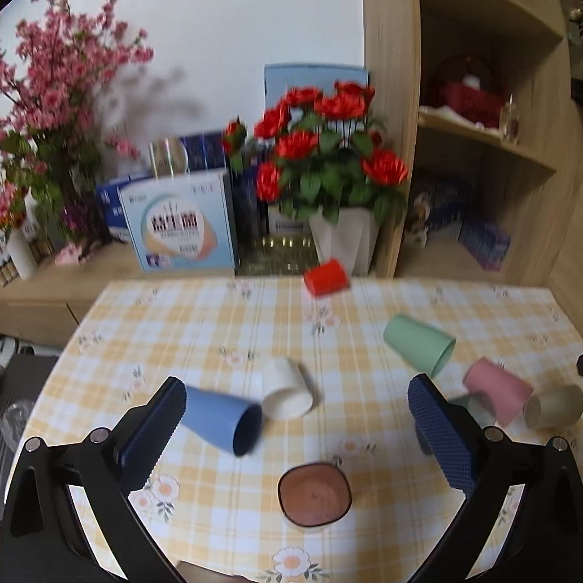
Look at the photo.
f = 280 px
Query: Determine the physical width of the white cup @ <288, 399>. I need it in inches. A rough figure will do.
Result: 2 in
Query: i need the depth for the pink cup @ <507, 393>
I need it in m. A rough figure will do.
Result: 0.27 m
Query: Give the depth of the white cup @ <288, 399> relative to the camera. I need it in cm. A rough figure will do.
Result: 33 cm
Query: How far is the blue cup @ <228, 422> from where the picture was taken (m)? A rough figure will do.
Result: 0.26 m
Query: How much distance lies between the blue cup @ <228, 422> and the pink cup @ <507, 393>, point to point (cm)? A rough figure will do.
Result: 35 cm
